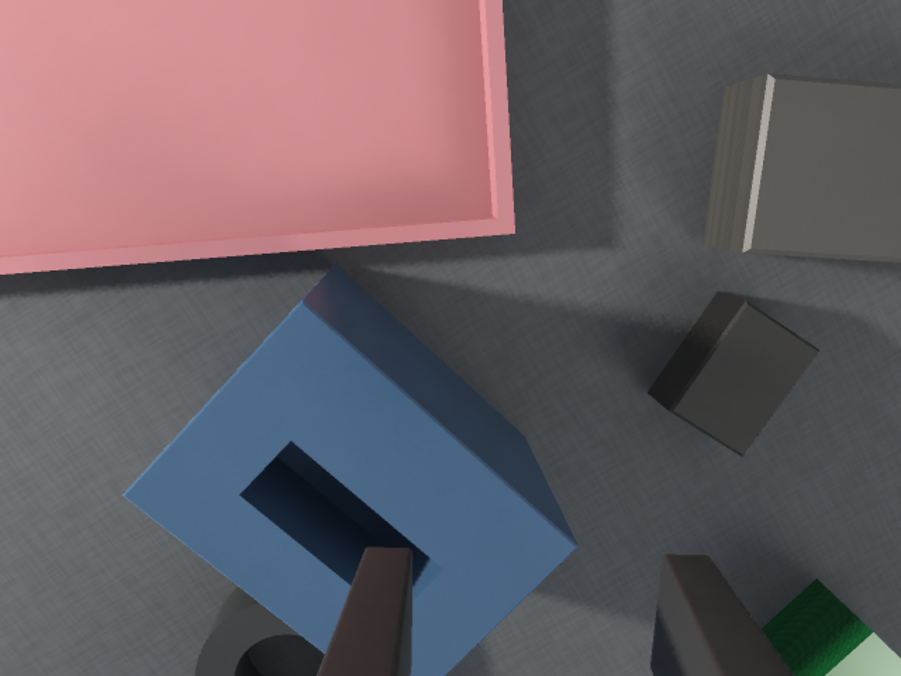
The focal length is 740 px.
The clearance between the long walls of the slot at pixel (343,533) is 1.6 cm.
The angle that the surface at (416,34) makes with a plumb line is 90°.
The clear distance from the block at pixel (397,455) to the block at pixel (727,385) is 4.1 cm.
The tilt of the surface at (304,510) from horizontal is 90°.
